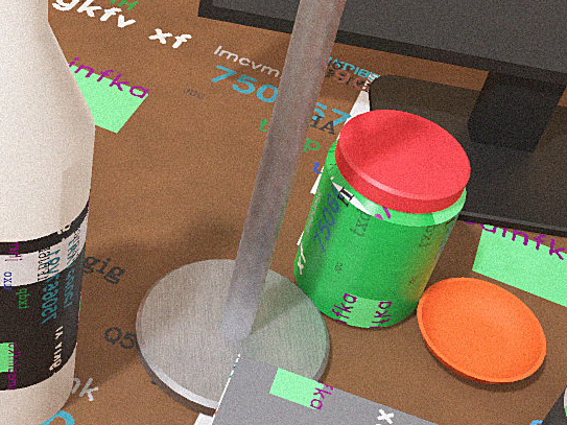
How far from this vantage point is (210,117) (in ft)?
2.479

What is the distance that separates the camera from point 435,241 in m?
0.578

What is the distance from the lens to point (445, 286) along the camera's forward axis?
64.5 cm

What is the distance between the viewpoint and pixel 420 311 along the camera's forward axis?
0.619 m

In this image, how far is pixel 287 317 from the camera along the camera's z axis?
1.970 feet

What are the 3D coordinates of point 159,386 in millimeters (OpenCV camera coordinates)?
(-73, 102, 554)

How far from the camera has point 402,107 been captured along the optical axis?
0.804 metres

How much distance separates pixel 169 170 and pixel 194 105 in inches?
3.28

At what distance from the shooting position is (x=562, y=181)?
775 millimetres

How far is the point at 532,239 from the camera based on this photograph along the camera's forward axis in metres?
0.729

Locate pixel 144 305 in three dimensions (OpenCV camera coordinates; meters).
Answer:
(-0.085, 0.057, 0.584)

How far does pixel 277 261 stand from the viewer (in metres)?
0.655

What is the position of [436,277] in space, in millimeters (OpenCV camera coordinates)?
(110, 46, 677)
